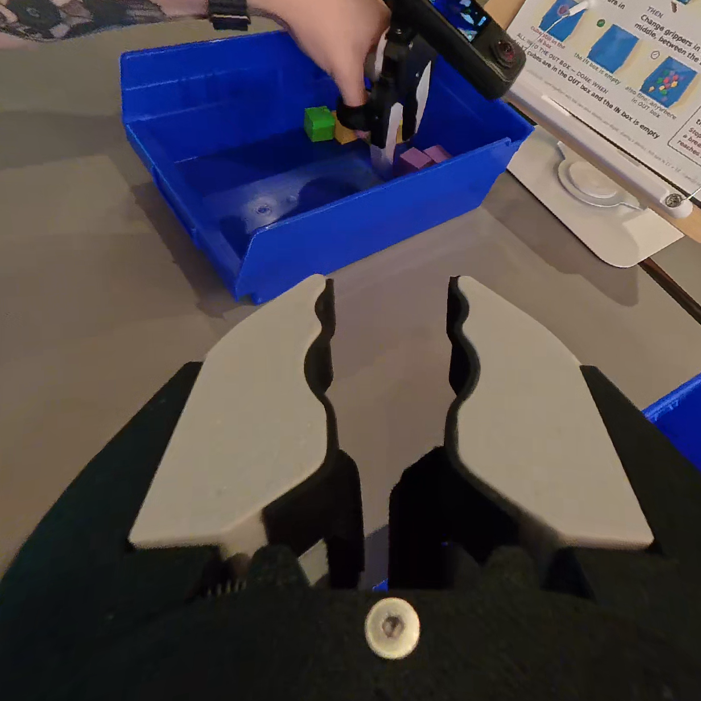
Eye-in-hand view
(1) From the camera, how far is pixel <317, 38>? Report lengths in m.
Solution: The photo places pixel <317, 38> at a depth of 0.335 m.
(2) Can you tell how far pixel <36, 157> is from the camera? Report lengths in m.
Solution: Pixel <36, 157> lies at roughly 0.433 m from the camera.
(3) At what distance from the camera does pixel <223, 118> appear? Report lengths in m.
Solution: The distance between the lens and pixel <223, 118> is 0.440 m.
(4) Does the gap between the lens and pixel <198, 206> exceed 0.6 m?
Solution: No
(5) From this vantage point, how far off is pixel <132, 215>? Report lengths in m.
Solution: Relative to the camera, pixel <132, 215> sits at a depth of 0.415 m.
